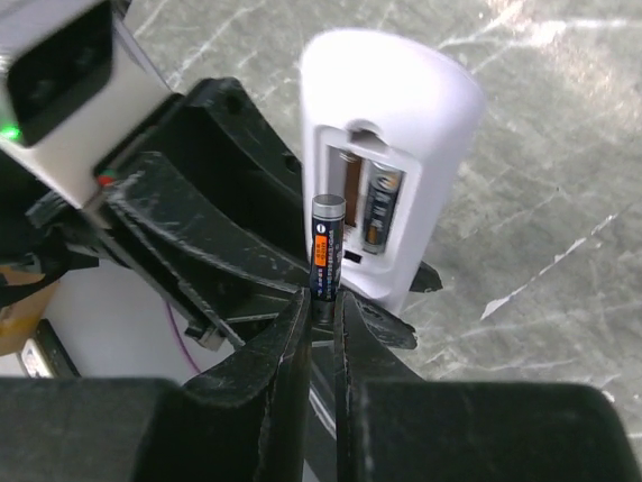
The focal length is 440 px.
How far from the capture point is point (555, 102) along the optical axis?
0.274 m

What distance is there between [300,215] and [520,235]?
0.594 feet

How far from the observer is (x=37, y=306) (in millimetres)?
660

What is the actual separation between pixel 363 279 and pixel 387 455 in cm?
13.3

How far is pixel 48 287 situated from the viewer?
2.134 feet

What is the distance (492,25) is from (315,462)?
15.27 inches

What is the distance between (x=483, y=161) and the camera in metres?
0.303

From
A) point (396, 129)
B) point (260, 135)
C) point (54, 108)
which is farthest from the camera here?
point (260, 135)

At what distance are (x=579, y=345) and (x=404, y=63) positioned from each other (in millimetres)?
256

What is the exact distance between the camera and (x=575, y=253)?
27.4cm

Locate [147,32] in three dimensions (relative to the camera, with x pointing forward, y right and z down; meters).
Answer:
(0.503, -0.195, -0.235)

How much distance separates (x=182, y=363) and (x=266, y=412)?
1.597 ft

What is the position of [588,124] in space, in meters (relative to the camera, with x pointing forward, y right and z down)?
(0.264, 0.165, -0.072)

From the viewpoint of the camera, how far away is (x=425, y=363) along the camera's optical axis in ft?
1.115

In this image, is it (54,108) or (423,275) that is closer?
(54,108)

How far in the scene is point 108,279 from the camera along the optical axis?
57.6 centimetres

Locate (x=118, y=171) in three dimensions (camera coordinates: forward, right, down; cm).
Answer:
(15.0, -6.7, -2.3)

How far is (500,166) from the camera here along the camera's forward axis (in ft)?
0.972

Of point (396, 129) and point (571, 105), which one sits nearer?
point (396, 129)

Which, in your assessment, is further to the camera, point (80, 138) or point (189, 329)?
point (189, 329)

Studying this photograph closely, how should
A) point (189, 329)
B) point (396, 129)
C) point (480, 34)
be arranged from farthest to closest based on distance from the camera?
1. point (480, 34)
2. point (189, 329)
3. point (396, 129)

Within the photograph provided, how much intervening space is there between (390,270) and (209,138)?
0.086m

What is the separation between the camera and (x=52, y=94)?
0.432ft
